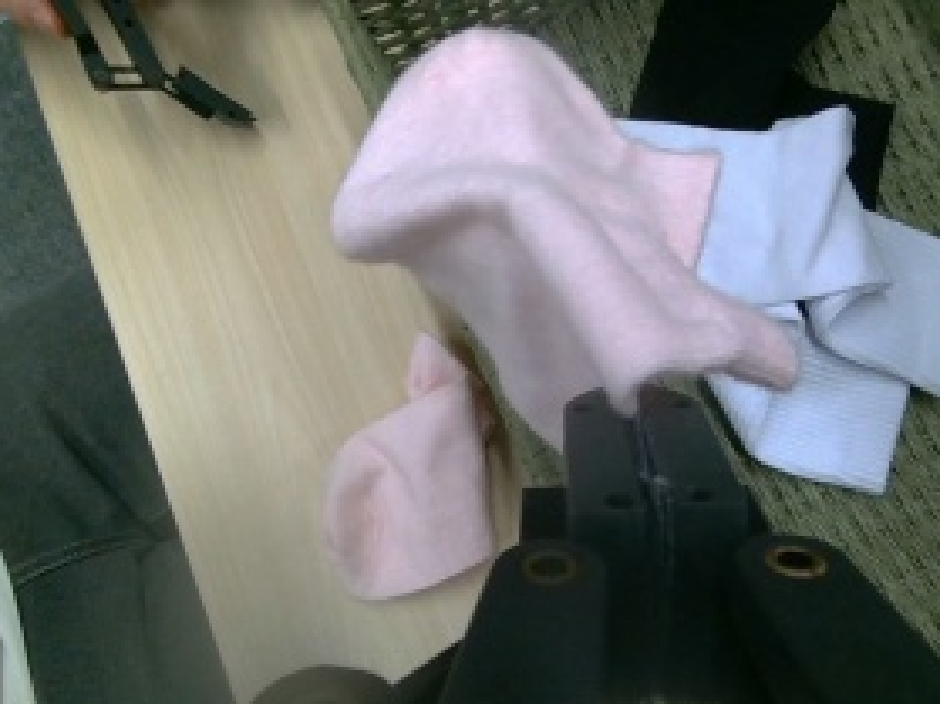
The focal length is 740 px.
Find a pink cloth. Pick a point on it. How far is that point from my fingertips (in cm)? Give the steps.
Where the fingertips would meet: at (619, 446), depth ≈ 11.2 cm
Pink cloth: at (405, 496), depth ≈ 33.6 cm
Forward = object depth - fingertip depth = 33.6 - 11.2 = 22.4 cm
Right of the fingertips ≈ -8.0 cm
Down from the fingertips ≈ 3.6 cm
Straight-line distance = √(forward² + right² + down²) = √(22.4² + (-8.0)² + 3.6²) = 24.1 cm
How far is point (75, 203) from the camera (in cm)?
39.1
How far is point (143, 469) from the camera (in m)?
0.483
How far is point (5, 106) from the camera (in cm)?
116.2
